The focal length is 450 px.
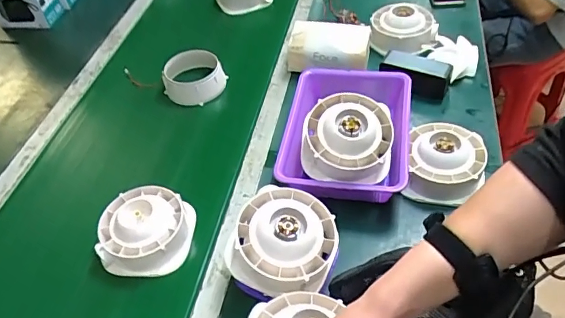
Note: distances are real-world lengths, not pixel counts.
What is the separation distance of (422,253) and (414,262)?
0.036 feet

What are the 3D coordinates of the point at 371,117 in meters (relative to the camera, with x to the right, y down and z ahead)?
(0.132, -0.061, 0.677)

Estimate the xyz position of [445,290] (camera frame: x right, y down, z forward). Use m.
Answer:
(0.133, 0.107, 0.371)

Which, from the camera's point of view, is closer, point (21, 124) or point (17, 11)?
point (21, 124)

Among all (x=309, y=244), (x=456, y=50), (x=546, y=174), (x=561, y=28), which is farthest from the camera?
(x=561, y=28)

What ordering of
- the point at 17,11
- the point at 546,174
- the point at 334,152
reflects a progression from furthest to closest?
the point at 17,11
the point at 334,152
the point at 546,174

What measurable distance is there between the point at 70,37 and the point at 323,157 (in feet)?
2.889

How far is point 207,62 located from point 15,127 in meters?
0.409

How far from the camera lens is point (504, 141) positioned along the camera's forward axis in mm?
1535

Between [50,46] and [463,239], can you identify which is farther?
[50,46]

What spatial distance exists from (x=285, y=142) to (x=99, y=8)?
0.829m

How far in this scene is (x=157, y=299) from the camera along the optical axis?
739 mm

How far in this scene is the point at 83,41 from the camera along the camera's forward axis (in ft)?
4.019

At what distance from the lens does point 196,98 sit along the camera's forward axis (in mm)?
924

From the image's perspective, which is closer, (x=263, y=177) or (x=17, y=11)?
(x=263, y=177)

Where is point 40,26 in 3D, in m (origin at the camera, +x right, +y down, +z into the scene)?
(-0.608, -0.333, 1.141)

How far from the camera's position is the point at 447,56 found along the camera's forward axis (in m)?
0.897

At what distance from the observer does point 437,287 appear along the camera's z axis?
14.35 inches

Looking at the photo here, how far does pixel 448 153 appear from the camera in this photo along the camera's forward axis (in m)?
0.690

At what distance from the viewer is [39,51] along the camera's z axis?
3.827 feet

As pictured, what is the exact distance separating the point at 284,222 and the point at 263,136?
31.1 centimetres

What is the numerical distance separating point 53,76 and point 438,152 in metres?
0.999

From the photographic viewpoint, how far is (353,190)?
2.211ft
